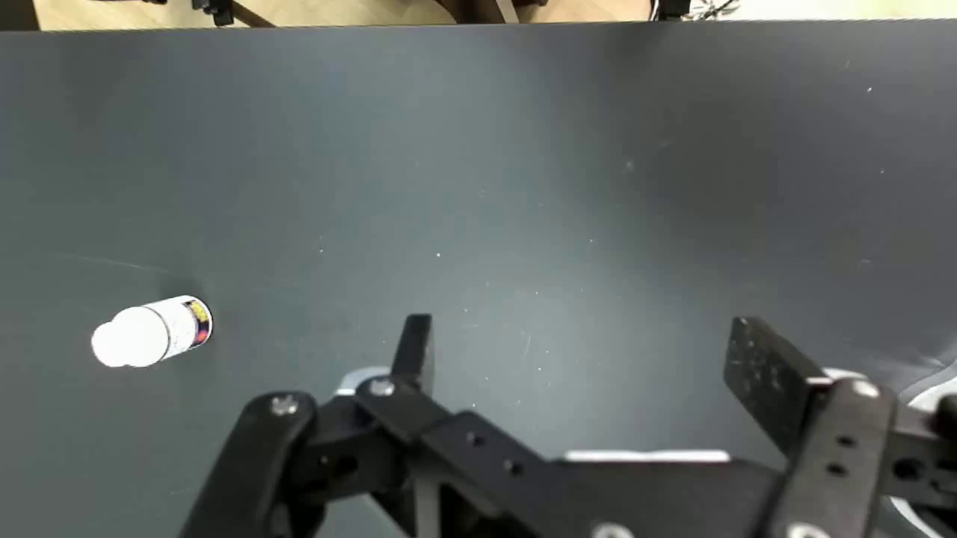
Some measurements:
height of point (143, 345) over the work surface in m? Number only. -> 0.081
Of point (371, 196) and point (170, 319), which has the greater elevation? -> point (170, 319)
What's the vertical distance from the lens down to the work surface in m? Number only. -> 0.513
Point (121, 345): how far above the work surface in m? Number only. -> 0.090
